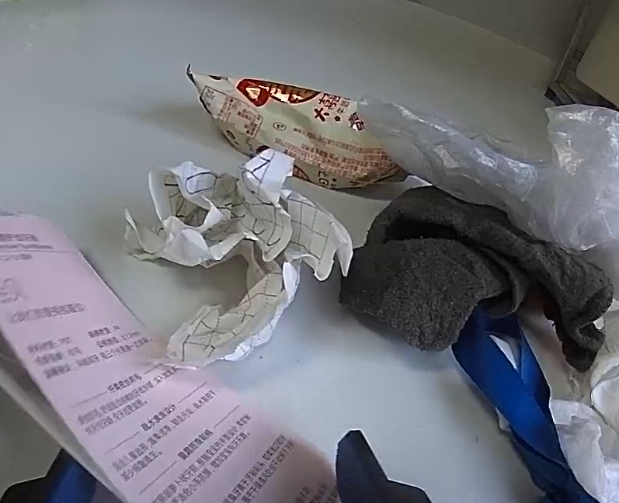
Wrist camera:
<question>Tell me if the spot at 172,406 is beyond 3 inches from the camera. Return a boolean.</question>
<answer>true</answer>
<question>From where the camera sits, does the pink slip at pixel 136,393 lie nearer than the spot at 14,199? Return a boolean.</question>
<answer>true</answer>
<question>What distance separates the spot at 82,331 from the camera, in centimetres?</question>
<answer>roughly 11.8 centimetres</answer>
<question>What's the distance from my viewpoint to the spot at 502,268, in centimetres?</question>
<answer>roughly 15.6 centimetres</answer>
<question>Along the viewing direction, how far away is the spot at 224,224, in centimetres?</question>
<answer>roughly 13.4 centimetres</answer>
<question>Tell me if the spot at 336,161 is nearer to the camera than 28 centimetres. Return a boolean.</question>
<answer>true</answer>
